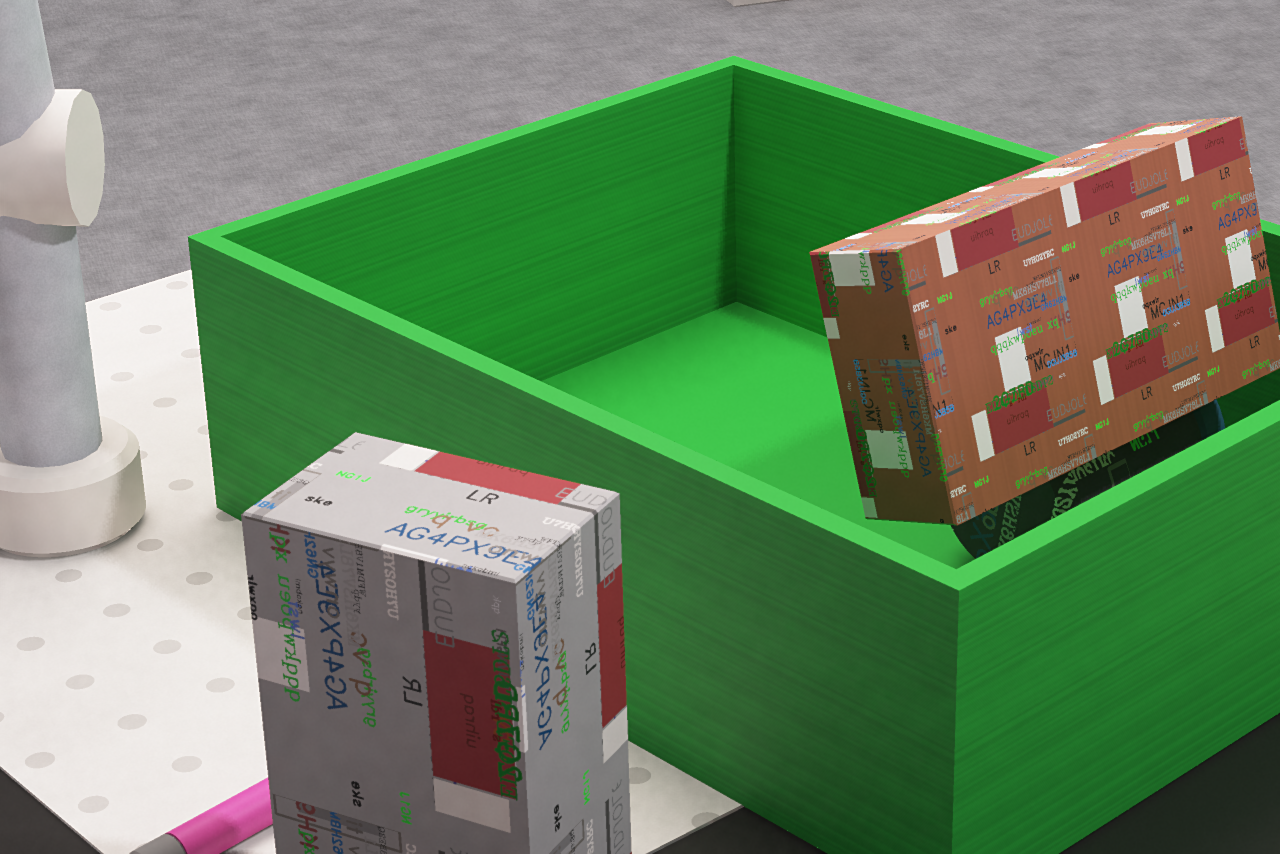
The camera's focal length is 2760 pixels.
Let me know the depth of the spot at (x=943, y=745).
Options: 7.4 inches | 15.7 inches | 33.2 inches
33.2 inches
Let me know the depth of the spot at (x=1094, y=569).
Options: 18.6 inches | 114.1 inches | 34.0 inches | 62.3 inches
34.0 inches
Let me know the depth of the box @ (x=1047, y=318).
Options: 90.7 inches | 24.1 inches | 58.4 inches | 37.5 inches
37.5 inches
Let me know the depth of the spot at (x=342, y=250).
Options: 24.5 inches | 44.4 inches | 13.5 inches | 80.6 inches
44.4 inches
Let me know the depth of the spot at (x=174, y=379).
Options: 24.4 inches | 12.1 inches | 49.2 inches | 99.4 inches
49.2 inches
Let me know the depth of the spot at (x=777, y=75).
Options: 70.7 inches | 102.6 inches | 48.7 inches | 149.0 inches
48.7 inches
